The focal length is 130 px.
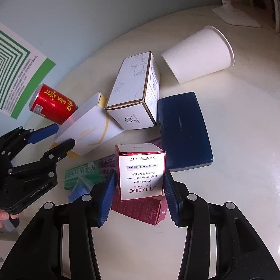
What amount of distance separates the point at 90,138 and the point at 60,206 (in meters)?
0.14

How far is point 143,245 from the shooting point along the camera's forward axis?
131 mm

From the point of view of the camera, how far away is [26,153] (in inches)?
17.04

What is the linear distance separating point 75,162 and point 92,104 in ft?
0.45

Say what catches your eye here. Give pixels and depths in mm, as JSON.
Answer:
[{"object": "maroon box", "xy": [143, 209], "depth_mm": 120}, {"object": "small red-and-white cream box", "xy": [141, 170], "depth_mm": 98}]

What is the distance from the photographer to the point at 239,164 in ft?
0.38

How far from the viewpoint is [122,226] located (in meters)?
0.15

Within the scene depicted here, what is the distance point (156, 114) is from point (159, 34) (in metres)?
0.26

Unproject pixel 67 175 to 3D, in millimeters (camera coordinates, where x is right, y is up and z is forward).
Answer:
(-145, -70, 230)

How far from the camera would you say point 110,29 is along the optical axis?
321mm

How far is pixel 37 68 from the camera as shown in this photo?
0.36 m

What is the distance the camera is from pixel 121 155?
0.09m

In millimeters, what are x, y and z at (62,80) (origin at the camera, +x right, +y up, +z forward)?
(-331, 252, 450)

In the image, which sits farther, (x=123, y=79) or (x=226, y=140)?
(x=123, y=79)

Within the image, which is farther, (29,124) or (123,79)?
(29,124)

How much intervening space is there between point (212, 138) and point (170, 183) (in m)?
0.09

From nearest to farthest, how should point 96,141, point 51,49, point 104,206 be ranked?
point 104,206
point 96,141
point 51,49

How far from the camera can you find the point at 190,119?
0.14 metres
